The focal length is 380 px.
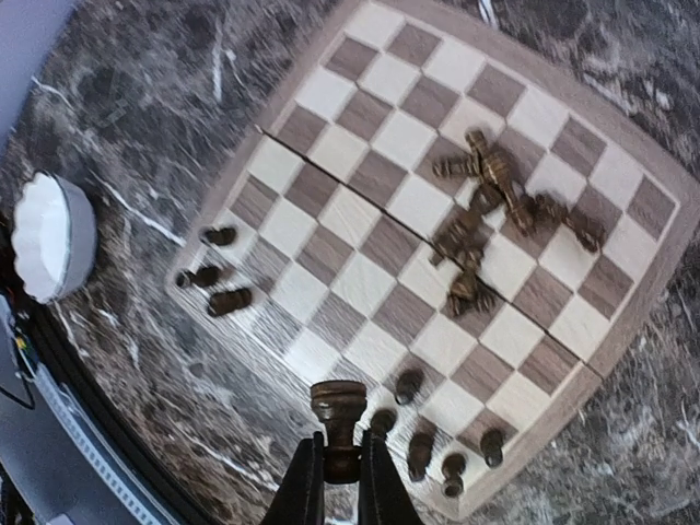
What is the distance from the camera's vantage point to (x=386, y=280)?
22.3 centimetres

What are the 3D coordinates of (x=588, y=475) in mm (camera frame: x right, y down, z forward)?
(189, 160, 209)

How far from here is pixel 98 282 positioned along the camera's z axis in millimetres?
330

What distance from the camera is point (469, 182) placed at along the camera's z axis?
0.679 feet

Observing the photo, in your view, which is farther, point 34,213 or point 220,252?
point 34,213

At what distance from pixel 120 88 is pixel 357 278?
0.320 meters

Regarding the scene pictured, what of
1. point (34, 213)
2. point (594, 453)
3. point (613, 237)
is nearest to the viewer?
point (613, 237)

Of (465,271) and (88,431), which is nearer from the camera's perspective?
(465,271)

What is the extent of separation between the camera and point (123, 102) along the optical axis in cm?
31.6

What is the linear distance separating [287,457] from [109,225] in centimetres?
27.3

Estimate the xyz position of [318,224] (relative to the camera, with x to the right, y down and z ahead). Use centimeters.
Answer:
(-1.3, -2.4, 23.4)

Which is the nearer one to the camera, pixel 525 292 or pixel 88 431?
pixel 525 292

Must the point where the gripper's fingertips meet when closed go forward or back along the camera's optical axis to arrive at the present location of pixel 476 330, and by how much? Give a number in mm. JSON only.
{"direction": "forward", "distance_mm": 116}

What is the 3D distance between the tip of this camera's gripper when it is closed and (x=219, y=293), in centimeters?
15.2

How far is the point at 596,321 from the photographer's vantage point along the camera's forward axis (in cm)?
18.8

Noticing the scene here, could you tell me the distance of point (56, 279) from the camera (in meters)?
0.347

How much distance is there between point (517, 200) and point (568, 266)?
1.98 inches

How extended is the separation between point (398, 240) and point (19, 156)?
21.24 inches

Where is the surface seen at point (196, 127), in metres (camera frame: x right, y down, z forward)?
(-0.122, -0.116, 0.289)

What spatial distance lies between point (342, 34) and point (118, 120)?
24.6cm

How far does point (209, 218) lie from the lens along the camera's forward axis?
25.7 centimetres

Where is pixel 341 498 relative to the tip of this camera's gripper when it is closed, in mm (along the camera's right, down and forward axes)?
(0, -5, -28)

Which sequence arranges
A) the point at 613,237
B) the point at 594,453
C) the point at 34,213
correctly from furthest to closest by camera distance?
1. the point at 34,213
2. the point at 594,453
3. the point at 613,237

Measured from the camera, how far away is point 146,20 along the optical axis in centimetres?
30.9

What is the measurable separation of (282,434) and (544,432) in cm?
19.5

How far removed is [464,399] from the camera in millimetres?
213

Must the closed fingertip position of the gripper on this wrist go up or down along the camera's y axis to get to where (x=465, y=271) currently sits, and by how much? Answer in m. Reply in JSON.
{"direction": "up", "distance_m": 0.047}
